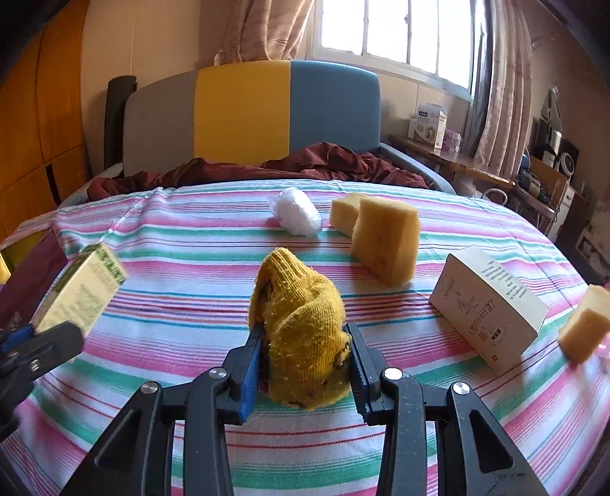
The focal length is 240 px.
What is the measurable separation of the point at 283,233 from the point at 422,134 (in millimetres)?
1136

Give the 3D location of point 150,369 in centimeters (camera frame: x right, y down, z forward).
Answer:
(-9.6, 6.5, 11.5)

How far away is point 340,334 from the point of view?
0.294 feet

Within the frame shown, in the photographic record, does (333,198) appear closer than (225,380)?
No

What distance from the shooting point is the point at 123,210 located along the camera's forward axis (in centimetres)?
29.5

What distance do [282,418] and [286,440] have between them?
0.041 ft

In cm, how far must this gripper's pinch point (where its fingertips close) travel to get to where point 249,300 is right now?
6.2

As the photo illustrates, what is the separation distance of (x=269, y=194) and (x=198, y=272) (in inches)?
7.23

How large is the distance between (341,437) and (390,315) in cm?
10.0

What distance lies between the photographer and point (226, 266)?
0.203 metres

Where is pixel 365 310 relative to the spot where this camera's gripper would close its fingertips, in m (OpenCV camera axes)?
(0.046, -0.004, 0.044)

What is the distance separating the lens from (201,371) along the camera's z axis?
0.122 meters

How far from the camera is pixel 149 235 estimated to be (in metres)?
0.228

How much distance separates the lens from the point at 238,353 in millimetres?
90

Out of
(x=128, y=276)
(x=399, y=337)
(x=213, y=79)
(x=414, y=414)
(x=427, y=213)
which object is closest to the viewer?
(x=414, y=414)

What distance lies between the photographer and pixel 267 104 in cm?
71.7

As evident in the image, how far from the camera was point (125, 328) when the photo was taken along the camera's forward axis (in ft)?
0.443

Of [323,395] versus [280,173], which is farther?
[280,173]

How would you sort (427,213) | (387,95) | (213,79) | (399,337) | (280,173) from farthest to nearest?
(387,95)
(213,79)
(280,173)
(427,213)
(399,337)

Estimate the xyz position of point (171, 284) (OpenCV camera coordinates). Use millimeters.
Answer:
(-113, 15, 178)

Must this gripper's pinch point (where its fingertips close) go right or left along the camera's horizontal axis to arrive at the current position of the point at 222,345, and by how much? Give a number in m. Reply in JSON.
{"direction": "left", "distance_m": 0.053}

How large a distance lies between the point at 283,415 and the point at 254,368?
0.043m

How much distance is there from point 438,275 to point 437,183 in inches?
18.14

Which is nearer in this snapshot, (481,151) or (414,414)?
(414,414)

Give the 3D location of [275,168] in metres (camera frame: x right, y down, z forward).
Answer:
(-0.066, -0.232, 0.519)

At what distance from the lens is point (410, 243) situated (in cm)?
17.4

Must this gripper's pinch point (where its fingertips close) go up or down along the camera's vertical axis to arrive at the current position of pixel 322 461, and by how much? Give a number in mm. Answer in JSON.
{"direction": "down", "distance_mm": 60}
